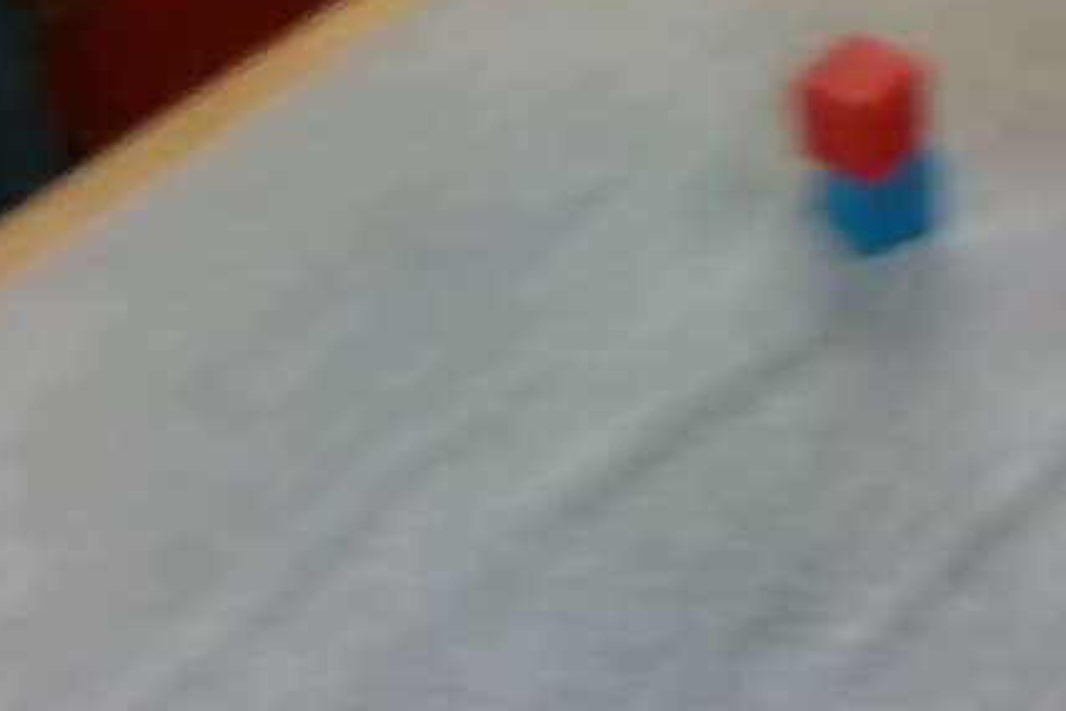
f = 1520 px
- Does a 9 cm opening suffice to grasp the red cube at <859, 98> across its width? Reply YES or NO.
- YES.
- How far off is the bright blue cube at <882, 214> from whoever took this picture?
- Approx. 59.8 cm.
